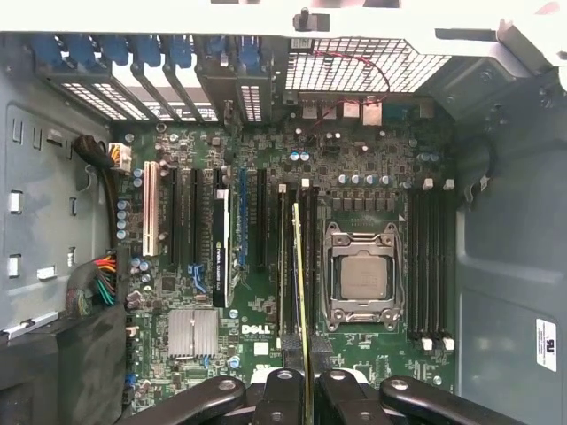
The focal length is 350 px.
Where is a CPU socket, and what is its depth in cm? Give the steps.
Pixel: (363, 289)
Endpoints: (362, 233), (362, 321)
Span in pixels = 321 − 233 = 88 px
Real span ≈ 8.3 cm
Distance from the camera = focal length × real span / span in pixels = 350 × 8.3 / 88 = 33.0 cm
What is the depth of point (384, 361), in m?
0.33
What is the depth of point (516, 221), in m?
0.26
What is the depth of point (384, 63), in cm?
24.6
